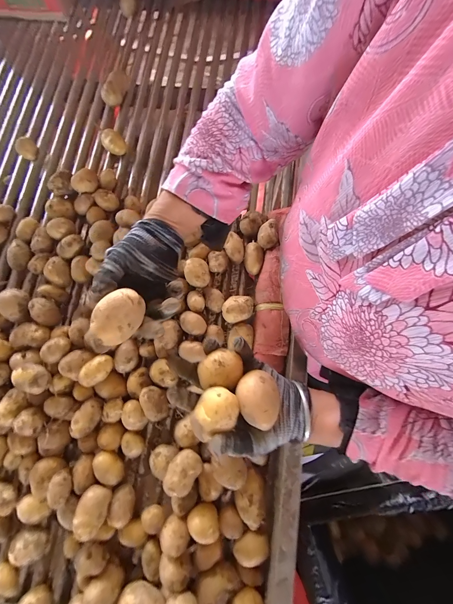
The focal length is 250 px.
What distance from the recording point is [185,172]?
0.950ft

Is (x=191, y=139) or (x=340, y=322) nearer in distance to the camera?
(x=340, y=322)

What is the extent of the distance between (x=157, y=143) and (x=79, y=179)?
184 mm

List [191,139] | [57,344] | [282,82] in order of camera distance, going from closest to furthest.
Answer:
[282,82]
[191,139]
[57,344]

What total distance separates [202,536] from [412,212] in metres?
0.426

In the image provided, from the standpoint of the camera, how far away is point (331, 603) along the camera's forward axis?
0.419 m

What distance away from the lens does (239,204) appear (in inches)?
12.97

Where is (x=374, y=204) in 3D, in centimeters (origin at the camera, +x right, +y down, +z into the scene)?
(9.5, -6.2, 15.9)

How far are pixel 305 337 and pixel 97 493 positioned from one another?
1.197ft

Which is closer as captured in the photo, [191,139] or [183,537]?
[191,139]

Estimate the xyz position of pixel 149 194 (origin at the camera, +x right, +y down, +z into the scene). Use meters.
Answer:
(-0.156, -0.218, 0.503)

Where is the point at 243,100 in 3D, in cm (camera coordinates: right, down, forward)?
(1.8, -21.3, 26.1)

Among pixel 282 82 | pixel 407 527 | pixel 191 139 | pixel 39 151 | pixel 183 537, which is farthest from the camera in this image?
pixel 407 527

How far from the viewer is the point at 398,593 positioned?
530 mm

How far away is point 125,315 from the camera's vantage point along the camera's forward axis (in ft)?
0.818

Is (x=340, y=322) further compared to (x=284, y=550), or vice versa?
(x=284, y=550)

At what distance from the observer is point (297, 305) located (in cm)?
28.9

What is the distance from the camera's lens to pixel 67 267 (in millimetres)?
445

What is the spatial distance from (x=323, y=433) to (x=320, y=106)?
324 millimetres

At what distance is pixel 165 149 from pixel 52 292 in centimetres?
37.4

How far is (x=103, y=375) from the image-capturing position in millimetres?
382

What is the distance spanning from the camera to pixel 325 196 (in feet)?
0.659

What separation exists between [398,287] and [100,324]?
0.251 metres
